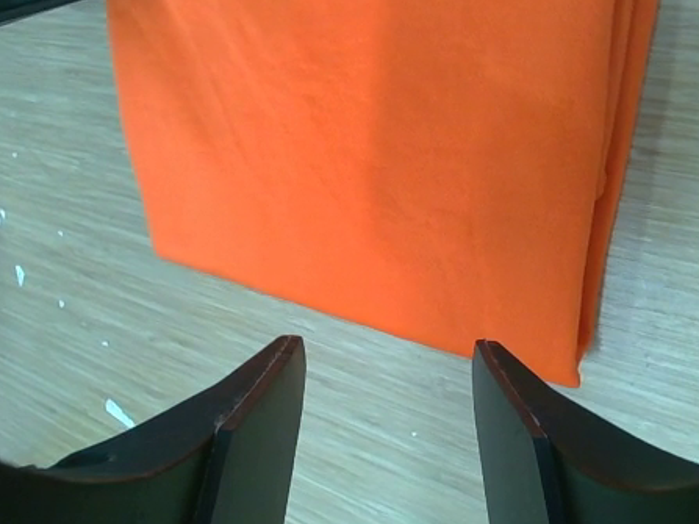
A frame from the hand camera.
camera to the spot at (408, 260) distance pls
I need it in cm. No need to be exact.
23
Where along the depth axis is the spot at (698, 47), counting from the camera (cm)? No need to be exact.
18
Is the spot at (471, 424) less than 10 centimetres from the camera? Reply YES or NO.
NO.
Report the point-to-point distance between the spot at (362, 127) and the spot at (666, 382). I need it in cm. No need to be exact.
15
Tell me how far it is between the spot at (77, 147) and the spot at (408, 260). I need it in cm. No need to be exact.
24
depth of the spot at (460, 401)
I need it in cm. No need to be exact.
27
